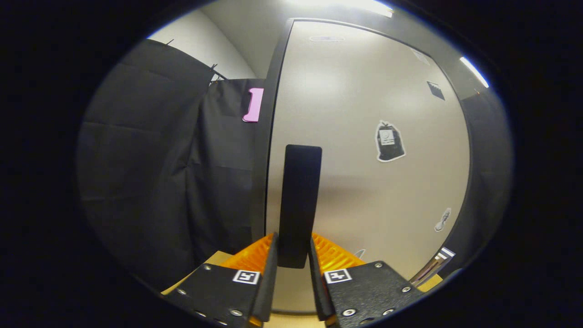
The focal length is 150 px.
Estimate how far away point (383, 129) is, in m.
0.13
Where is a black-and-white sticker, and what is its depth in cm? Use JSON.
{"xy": [337, 276], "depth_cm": 5.6}
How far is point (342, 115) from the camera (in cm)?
13.1
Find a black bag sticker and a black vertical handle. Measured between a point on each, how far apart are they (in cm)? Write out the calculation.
Black bag sticker: pixel (389, 144), depth ≈ 13.2 cm
Black vertical handle: pixel (302, 164), depth ≈ 11.7 cm
Gap in the image plane ≈ 9.6 cm
Depth gap = 13.2 - 11.7 = 1.5 cm
Total distance = sqrt(gap in the image plane^2 + depth gap^2) = sqrt(9.6^2 + 1.5^2) = 9.7 cm
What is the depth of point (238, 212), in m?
0.79
